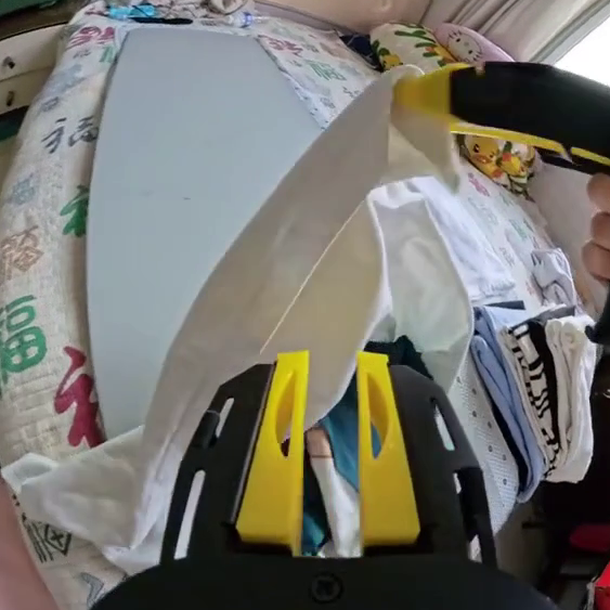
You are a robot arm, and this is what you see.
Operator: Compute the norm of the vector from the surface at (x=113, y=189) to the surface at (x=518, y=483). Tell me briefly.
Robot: The straight-line distance between the surface at (x=113, y=189) and the surface at (x=518, y=483) is 1.088 m.
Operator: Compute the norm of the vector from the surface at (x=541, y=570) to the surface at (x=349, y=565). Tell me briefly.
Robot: The straight-line distance between the surface at (x=541, y=570) and the surface at (x=349, y=565) is 2.655 m.
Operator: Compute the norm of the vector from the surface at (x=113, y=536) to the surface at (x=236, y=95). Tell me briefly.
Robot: The straight-line distance between the surface at (x=113, y=536) and the surface at (x=236, y=95) is 1.064 m.
